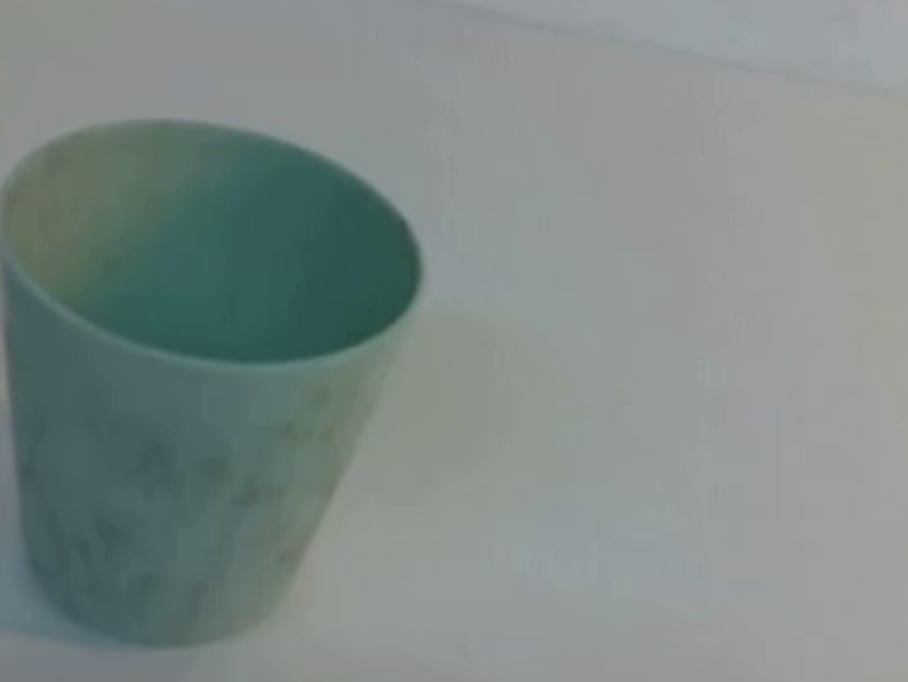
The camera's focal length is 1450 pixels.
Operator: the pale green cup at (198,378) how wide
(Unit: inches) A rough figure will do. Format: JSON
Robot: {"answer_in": 3}
